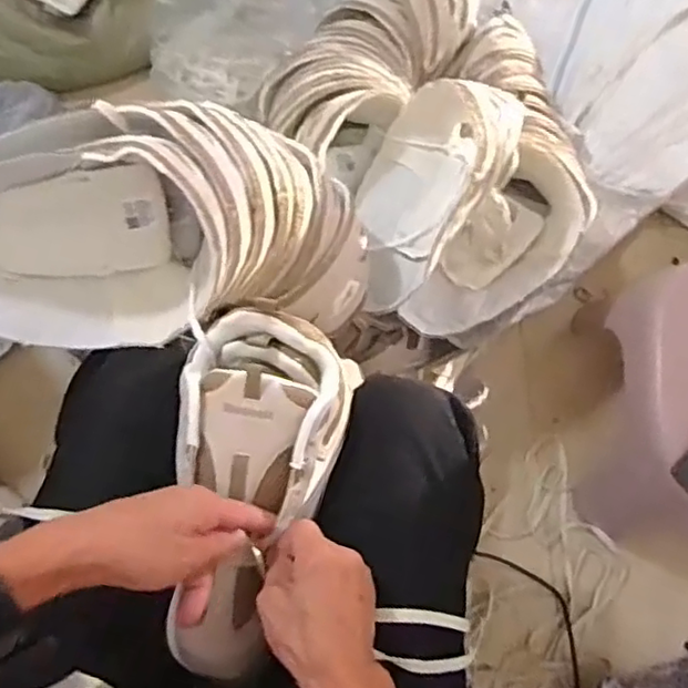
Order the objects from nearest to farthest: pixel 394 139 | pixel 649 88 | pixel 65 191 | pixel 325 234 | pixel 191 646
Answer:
pixel 191 646
pixel 65 191
pixel 325 234
pixel 394 139
pixel 649 88

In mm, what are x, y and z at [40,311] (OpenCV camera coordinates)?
(-235, -24, 531)

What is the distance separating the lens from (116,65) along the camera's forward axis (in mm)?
1033

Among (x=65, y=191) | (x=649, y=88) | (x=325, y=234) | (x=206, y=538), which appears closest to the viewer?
(x=206, y=538)

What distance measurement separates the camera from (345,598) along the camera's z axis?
40.7cm

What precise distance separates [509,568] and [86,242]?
1.957 ft

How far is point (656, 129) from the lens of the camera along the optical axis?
929 millimetres

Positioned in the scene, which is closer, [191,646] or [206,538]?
[206,538]

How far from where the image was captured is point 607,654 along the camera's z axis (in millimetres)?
821

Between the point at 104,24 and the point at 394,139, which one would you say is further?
the point at 104,24

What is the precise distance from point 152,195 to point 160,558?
0.948 ft

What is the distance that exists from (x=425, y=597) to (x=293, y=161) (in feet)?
1.233

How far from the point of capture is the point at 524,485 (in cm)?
85.8

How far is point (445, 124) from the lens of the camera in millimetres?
746

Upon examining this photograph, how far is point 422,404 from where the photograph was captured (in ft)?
1.753

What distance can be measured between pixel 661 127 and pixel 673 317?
0.328m

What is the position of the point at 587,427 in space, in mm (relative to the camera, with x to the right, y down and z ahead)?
(294, 102, 848)

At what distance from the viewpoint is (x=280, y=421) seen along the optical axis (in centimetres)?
46.7

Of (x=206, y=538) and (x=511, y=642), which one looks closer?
(x=206, y=538)

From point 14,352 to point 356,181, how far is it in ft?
1.743

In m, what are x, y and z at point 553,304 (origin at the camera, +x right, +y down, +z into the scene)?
(0.275, -0.051, 0.930)

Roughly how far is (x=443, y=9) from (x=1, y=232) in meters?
0.579

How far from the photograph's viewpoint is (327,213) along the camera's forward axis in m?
0.628
